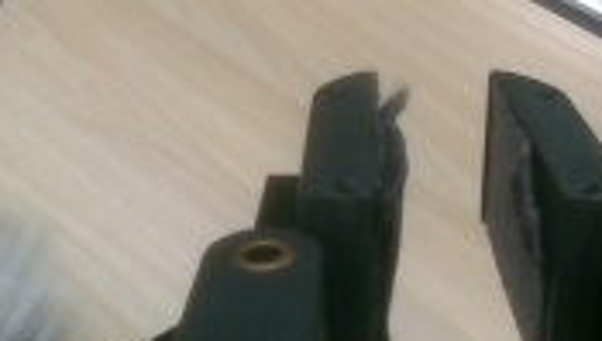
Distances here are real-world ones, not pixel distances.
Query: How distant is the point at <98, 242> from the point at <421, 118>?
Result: 149 millimetres.
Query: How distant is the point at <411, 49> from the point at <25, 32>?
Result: 186 millimetres.
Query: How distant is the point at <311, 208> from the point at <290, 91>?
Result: 276 millimetres.
